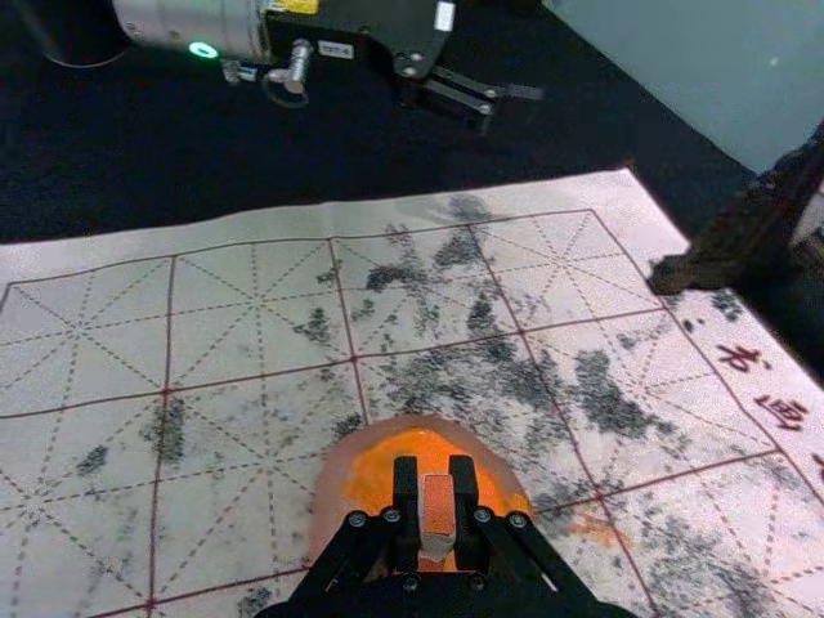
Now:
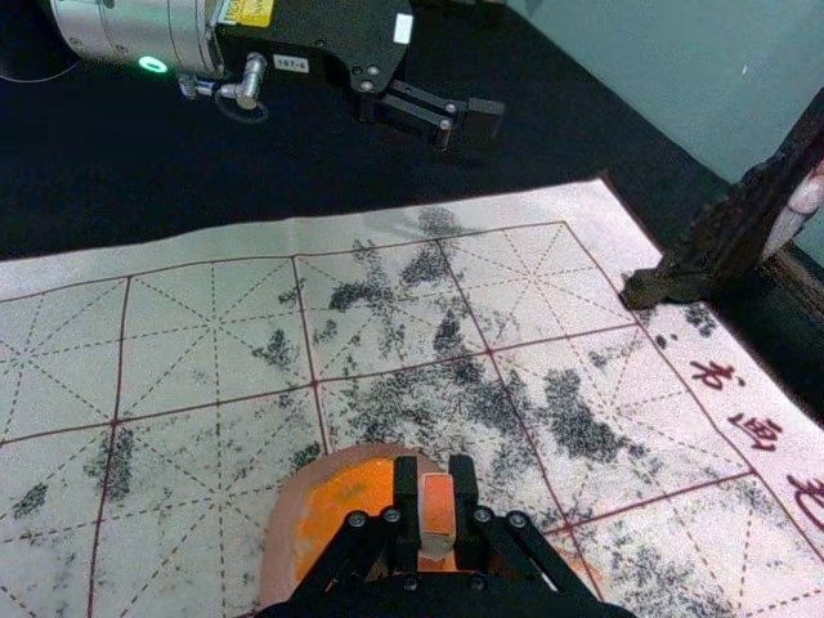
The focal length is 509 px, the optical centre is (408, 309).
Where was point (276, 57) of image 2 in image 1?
[321, 43]
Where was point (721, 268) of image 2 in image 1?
[749, 254]
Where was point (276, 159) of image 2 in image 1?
[309, 145]
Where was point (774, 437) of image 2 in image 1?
[800, 418]
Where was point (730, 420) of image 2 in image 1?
[756, 401]
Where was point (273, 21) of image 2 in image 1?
[320, 8]
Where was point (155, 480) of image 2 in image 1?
[206, 446]
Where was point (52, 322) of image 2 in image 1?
[102, 298]
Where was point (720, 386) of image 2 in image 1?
[746, 369]
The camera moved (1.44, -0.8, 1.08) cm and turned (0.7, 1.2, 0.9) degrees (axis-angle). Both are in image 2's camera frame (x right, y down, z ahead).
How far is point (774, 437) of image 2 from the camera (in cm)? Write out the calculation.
In image 1: (800, 418)
Lens distortion: small
With the camera's turn undone = (800, 418) rotated by (-0.7, -1.2, -0.9) degrees = (786, 417)
Parallax in y = 417 - 437 = -20 px
Pixels from centre = 417 - 309 = 108 px
Depth = (focal length * move down - pixels from centre * move ahead) / parallax = (509 * (-0.8) - 108 * 1.08) / (-20) = (-407.2 - 116.64) / (-20) = -523.84 / (-20) = 26.2 cm
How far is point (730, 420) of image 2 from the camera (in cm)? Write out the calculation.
In image 1: (756, 401)
Lens distortion: small
With the camera's turn undone = (756, 401) rotated by (-0.7, -1.2, -0.9) degrees = (743, 401)
Parallax in y = 401 - 420 = -19 px
Pixels from centre = 401 - 309 = 92 px
Depth = (focal length * move down - pixels from centre * move ahead) / parallax = (509 * (-0.8) - 92 * 1.08) / (-19) = (-407.2 - 99.36) / (-19) = -506.56 / (-19) = 26.7 cm
